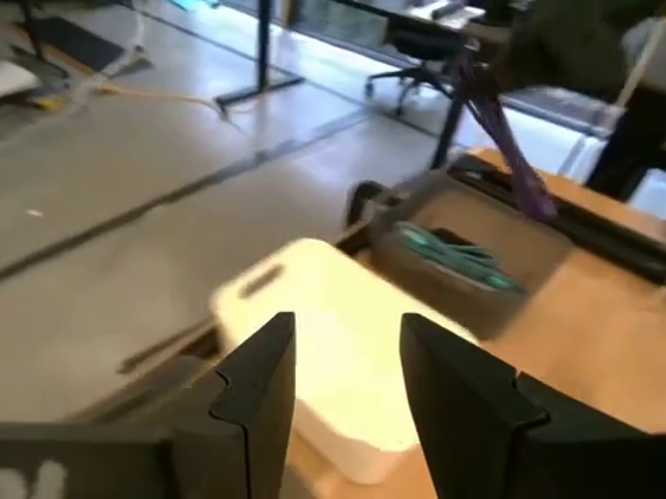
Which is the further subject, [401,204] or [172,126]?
[172,126]

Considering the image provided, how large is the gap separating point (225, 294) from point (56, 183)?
199.4 cm

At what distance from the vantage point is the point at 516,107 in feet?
10.16

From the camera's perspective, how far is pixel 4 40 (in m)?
2.84

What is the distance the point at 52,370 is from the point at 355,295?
4.020 feet

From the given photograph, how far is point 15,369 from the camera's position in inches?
48.82

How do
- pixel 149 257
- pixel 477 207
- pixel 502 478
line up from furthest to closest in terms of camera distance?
pixel 149 257 → pixel 477 207 → pixel 502 478

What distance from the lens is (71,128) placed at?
2331mm

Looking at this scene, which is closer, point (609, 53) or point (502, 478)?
point (502, 478)

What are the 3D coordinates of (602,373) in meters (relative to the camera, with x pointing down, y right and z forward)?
(0.128, 0.276, 0.481)

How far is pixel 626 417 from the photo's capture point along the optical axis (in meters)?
0.44

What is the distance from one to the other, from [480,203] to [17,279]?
1588 millimetres

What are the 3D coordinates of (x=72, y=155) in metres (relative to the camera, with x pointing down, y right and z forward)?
(-0.469, -1.301, 2.139)

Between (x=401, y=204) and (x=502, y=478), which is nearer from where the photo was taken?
(x=502, y=478)

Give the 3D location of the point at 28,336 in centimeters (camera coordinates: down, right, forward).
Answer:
(27.4, -96.3, 133.2)

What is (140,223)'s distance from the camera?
1823 millimetres

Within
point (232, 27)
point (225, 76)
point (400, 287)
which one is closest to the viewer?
point (400, 287)

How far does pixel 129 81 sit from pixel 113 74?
153 millimetres

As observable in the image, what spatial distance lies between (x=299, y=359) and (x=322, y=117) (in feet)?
8.64

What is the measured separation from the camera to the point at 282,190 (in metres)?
2.18

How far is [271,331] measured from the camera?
9.1 cm

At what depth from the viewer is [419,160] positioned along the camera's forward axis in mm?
2612

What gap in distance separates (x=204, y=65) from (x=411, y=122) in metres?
1.57
